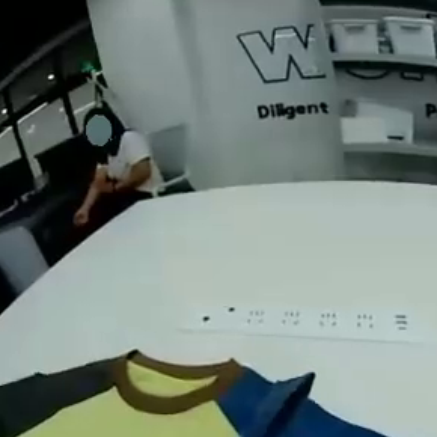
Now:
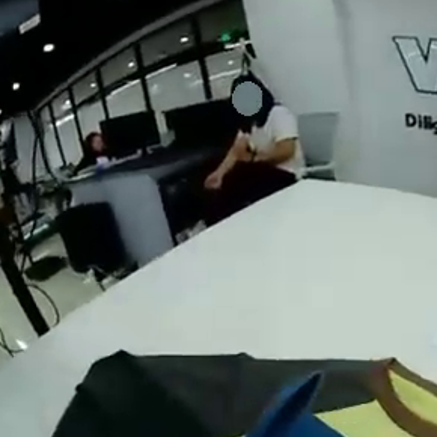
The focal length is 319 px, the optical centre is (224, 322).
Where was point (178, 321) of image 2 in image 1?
[8, 360]
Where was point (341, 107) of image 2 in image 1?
[192, 117]
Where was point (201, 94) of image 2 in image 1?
[68, 130]
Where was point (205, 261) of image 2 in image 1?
[34, 305]
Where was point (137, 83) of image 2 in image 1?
[11, 130]
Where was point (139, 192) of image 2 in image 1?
[17, 243]
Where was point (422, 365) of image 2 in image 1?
[165, 350]
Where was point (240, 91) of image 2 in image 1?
[91, 125]
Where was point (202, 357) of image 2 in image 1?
[16, 382]
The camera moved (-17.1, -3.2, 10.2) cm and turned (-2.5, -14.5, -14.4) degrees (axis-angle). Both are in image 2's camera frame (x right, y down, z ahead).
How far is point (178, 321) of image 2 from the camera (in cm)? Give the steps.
In image 1: (8, 360)
Lens distortion: too large to triangulate
Estimated depth ≈ 38.4 cm
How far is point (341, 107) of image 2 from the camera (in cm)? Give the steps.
In image 1: (192, 117)
Lens distortion: too large to triangulate
Estimated depth ≈ 170.7 cm
